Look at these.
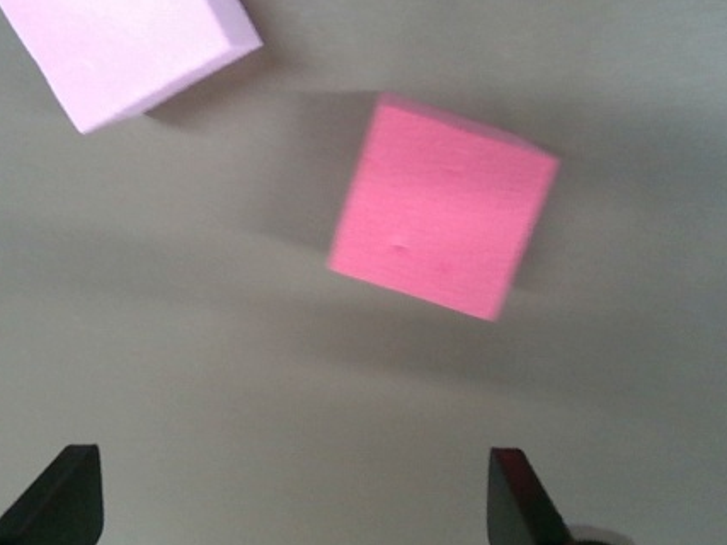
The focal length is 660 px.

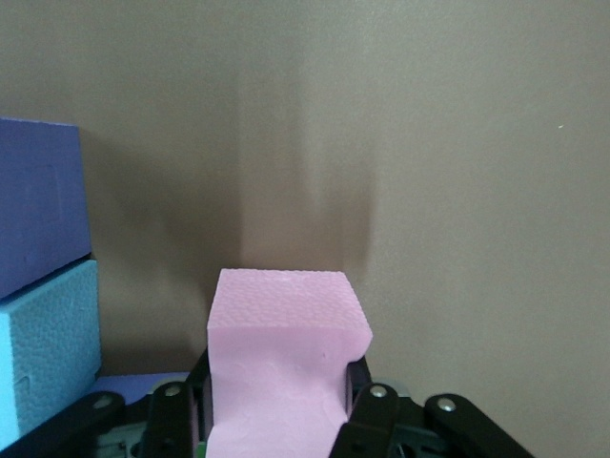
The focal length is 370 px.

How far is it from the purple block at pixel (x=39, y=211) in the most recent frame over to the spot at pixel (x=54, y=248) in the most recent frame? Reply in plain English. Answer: About 1.8 centimeters, straight-line.
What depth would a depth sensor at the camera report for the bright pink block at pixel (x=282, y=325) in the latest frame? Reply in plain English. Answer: Estimated at 12.7 centimeters.
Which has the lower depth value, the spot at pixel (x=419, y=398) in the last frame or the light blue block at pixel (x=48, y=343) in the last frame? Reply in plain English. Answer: I'd say the light blue block at pixel (x=48, y=343) in the last frame.
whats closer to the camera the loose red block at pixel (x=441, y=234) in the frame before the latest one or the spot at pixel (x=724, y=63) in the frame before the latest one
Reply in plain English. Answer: The closer one is the loose red block at pixel (x=441, y=234) in the frame before the latest one.
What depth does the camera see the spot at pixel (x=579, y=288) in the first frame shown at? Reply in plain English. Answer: About 29.1 centimeters.
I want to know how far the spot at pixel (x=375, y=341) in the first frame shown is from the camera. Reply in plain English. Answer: Approximately 30.3 centimeters.
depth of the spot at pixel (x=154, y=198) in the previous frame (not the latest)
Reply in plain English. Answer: Approximately 28.4 centimeters.
